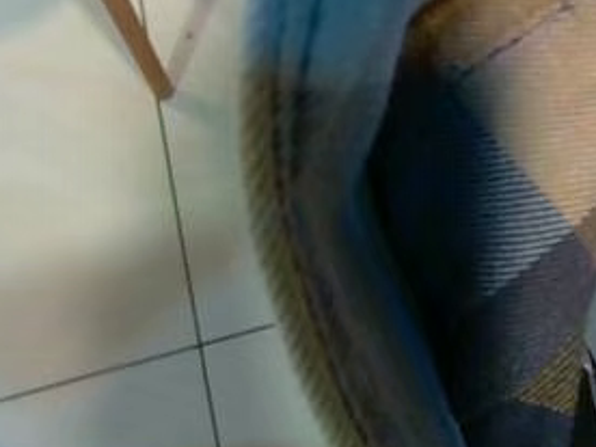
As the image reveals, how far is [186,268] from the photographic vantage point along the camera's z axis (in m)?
0.98

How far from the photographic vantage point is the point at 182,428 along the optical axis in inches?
37.03

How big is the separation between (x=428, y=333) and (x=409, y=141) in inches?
0.59

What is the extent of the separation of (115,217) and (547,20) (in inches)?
38.57

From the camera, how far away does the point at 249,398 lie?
0.92 meters

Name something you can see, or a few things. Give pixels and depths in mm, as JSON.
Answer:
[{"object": "folded plaid cloth", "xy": [510, 106], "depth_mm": 65}]

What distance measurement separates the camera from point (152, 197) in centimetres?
101.0

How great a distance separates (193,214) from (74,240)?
0.15m

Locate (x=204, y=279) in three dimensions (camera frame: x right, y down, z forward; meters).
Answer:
(-0.099, 0.060, 0.968)

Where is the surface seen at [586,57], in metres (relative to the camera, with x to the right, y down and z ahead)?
(0.023, -0.013, 0.067)

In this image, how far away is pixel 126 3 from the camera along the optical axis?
85.2 centimetres

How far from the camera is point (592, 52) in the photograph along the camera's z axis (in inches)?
2.63

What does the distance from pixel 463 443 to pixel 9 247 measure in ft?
3.44

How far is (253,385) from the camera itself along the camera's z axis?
3.036 feet

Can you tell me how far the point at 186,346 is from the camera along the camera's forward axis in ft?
3.14
